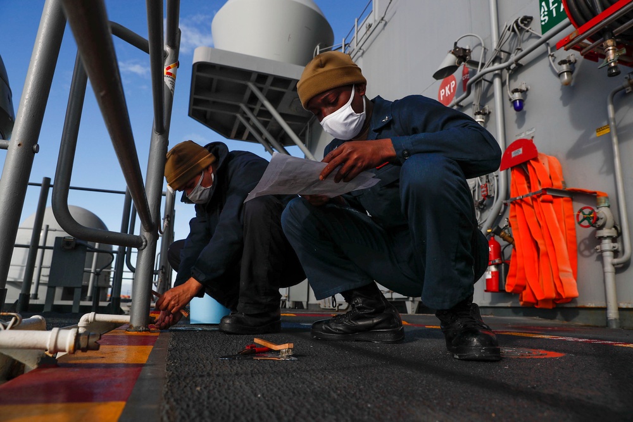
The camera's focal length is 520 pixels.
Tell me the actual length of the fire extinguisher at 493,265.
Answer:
Approximately 0.39 meters
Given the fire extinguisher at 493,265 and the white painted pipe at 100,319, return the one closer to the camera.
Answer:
The white painted pipe
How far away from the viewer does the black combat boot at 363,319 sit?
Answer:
Approximately 1.79 meters
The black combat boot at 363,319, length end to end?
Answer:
Approximately 0.31 meters
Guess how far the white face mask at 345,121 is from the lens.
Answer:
Approximately 1.82 meters
